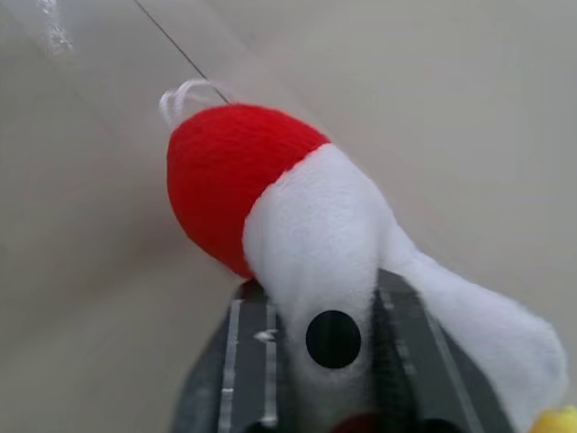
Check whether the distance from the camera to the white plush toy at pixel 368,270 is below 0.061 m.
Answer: nope
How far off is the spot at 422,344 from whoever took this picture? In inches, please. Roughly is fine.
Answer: Roughly 3 in from the viewpoint.
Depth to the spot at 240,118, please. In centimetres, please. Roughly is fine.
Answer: 10 cm or so.
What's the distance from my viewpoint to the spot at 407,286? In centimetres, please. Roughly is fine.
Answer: Somewhere near 8 cm.
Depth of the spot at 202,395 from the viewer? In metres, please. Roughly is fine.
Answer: Maybe 0.06 m.
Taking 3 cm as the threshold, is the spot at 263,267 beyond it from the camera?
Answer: yep
